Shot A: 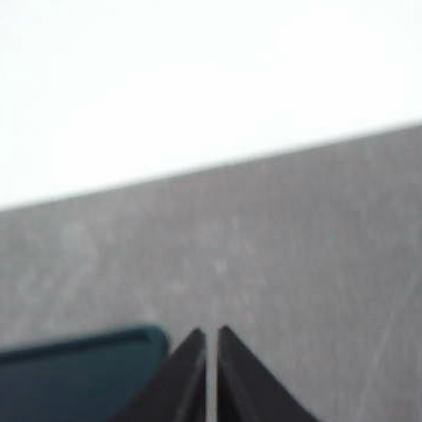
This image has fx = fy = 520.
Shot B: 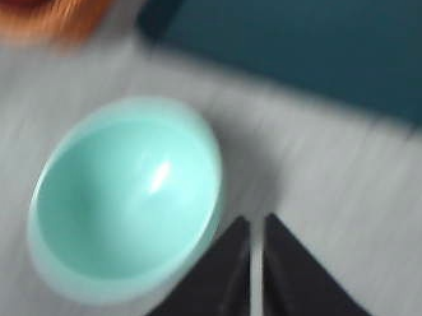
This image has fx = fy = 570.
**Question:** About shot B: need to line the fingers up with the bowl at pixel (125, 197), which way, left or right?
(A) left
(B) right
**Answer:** A

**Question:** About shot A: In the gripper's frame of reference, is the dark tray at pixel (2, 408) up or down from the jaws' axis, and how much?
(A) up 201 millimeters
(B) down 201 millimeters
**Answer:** B

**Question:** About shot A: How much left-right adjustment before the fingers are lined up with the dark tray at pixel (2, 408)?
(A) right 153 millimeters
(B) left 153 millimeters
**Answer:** B

